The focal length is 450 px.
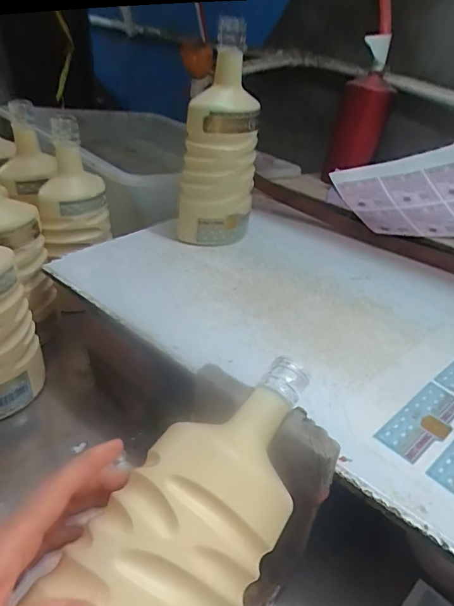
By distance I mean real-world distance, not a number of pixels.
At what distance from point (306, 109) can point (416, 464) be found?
73.9 cm

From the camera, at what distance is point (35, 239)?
502mm

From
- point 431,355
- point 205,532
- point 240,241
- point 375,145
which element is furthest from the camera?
point 375,145

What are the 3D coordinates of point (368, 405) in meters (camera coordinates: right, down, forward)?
(0.118, 0.085, 0.375)

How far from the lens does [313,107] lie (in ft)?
2.914

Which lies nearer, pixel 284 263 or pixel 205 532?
pixel 205 532

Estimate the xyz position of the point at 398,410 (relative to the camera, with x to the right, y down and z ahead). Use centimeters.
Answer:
(14.1, 8.9, 37.1)

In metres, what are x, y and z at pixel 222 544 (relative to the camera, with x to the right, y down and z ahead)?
(-0.002, 0.134, 0.250)

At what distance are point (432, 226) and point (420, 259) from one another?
3.24 inches

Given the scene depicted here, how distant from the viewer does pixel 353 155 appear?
799 millimetres

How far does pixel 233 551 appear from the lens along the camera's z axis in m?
0.252

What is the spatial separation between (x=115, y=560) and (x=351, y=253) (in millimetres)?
467

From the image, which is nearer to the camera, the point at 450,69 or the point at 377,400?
the point at 377,400

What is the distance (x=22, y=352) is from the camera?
0.462 m

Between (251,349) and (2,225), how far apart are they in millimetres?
285

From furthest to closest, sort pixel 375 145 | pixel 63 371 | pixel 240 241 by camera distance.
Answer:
pixel 375 145 → pixel 240 241 → pixel 63 371

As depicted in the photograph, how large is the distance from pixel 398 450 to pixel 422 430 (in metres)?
0.033

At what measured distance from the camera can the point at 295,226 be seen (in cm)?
66.2

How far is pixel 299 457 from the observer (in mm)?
305

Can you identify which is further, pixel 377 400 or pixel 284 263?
pixel 284 263

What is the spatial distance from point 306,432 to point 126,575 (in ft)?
0.462

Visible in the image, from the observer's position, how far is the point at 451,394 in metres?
0.392

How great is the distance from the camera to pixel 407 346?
1.460ft
